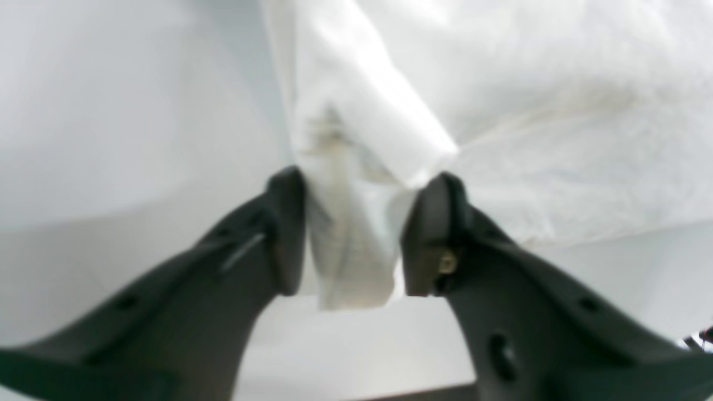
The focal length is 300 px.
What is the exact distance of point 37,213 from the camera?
0.389 ft

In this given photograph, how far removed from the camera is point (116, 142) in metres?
0.105

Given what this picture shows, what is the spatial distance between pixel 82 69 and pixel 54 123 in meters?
0.024

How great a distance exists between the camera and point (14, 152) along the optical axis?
0.356ft

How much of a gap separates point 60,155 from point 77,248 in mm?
41

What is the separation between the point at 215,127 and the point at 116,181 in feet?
0.152

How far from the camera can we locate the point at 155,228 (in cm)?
11.8

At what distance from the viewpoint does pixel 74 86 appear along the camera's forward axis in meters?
0.098

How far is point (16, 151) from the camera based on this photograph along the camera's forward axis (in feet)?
0.355

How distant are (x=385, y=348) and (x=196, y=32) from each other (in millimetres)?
142

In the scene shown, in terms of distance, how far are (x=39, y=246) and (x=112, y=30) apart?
0.325 feet

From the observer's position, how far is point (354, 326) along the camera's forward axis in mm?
135

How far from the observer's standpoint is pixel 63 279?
13.2 centimetres

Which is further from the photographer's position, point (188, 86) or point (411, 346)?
point (411, 346)

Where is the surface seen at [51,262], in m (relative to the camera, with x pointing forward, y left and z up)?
(0.128, 0.134, -0.025)

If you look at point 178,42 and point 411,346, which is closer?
point 178,42

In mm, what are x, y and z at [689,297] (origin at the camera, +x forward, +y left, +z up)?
(140, -155, -45)

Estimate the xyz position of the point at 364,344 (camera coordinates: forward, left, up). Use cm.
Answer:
(13.9, -0.1, -6.5)

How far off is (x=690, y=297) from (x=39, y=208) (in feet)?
0.942

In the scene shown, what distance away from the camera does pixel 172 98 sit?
0.320 feet

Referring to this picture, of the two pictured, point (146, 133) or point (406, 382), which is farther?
point (406, 382)
